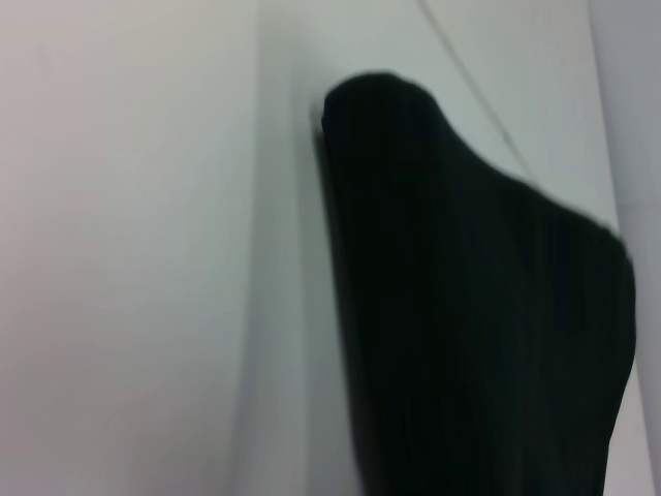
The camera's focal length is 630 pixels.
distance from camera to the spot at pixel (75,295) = 13 centimeters
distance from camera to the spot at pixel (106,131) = 15 centimeters
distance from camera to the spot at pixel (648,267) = 81 centimeters
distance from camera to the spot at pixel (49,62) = 14 centimeters
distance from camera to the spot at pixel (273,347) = 19 centimeters
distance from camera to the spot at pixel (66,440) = 13 centimeters
